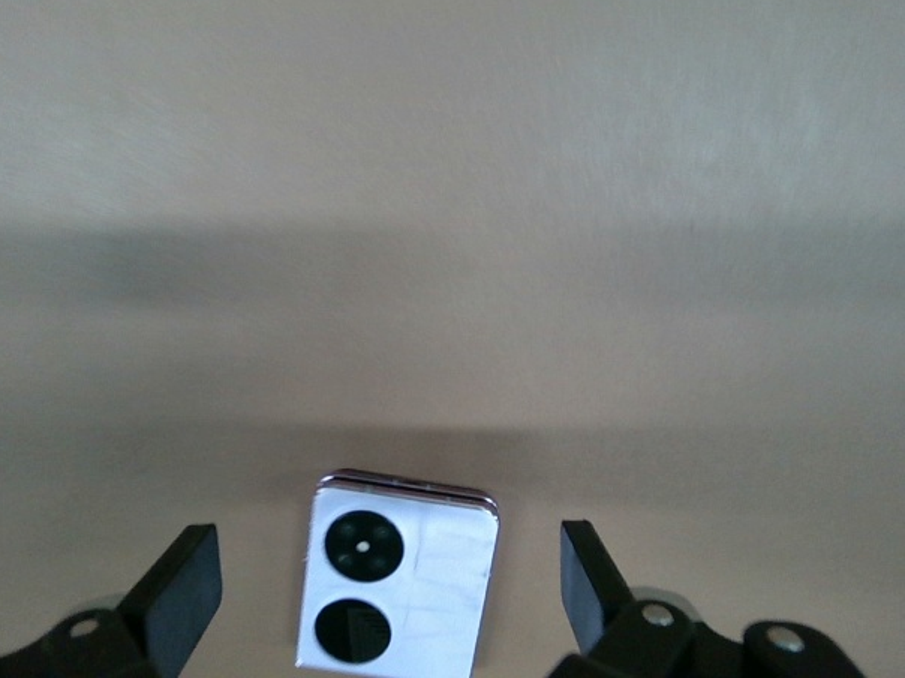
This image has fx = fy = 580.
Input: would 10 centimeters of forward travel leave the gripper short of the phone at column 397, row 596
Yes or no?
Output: no
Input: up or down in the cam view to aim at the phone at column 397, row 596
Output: down
